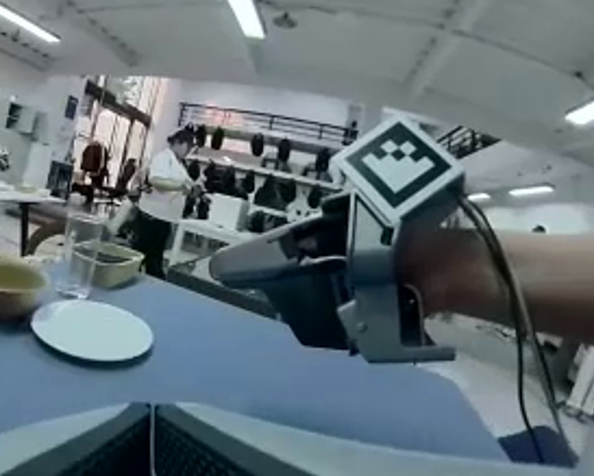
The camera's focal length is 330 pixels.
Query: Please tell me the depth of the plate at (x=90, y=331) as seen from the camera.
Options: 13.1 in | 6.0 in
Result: 13.1 in
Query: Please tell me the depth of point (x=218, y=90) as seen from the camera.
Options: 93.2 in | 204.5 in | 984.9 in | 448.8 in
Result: 204.5 in
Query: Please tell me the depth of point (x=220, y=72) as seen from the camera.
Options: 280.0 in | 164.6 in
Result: 164.6 in
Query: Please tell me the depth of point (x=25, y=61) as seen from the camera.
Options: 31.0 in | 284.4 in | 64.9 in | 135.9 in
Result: 135.9 in
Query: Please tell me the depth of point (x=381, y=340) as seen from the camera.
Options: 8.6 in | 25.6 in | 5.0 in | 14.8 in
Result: 8.6 in
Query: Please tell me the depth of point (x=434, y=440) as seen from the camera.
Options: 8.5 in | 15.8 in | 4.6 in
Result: 15.8 in
